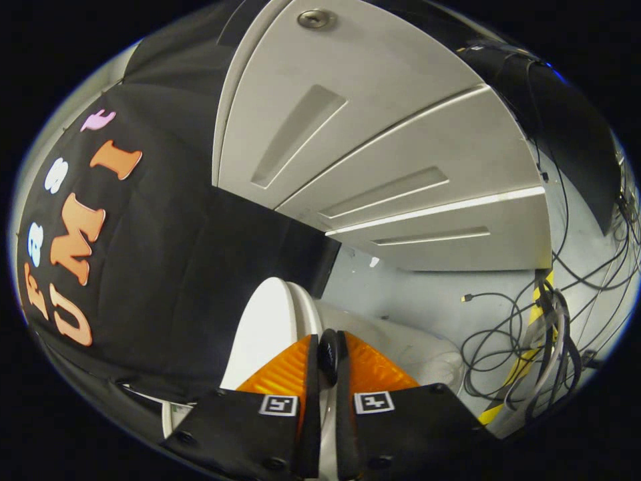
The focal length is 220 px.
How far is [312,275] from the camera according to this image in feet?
3.50

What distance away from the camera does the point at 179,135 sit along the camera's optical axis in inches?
24.11

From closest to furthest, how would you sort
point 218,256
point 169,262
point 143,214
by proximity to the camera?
point 143,214, point 169,262, point 218,256

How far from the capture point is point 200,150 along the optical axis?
68.1cm

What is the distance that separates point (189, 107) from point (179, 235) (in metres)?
0.60

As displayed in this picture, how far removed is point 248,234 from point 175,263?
0.33 meters

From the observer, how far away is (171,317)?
706 millimetres

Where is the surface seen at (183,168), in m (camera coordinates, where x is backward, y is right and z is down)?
(-0.661, -0.509, -0.312)

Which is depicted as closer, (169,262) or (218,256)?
(169,262)

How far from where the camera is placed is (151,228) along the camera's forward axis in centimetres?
62.9

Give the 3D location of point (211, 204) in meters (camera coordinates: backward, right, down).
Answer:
(-0.756, -0.414, -0.162)

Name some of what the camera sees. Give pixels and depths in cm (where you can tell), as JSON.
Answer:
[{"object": "toilet lid", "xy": [264, 327]}, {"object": "black cloth wall", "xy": [160, 280], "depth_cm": 67.0}, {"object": "yellow-and-black strip", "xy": [517, 374]}]

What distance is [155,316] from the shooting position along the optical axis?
661mm

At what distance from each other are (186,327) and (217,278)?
0.30m

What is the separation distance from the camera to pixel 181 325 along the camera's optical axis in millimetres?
734

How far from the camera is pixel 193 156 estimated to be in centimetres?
67.1

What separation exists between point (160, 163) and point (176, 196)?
16.8 centimetres
